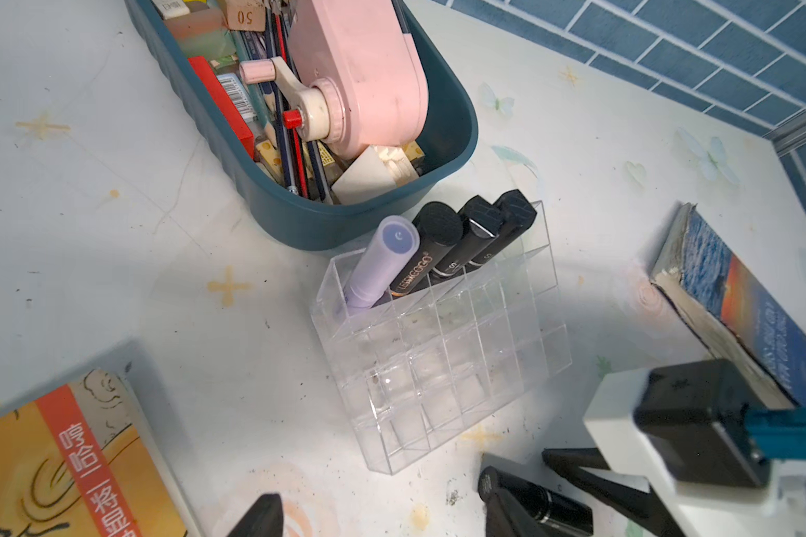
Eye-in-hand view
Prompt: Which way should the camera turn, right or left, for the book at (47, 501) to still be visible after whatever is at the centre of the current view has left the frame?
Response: left

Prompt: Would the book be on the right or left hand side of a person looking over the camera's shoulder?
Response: left

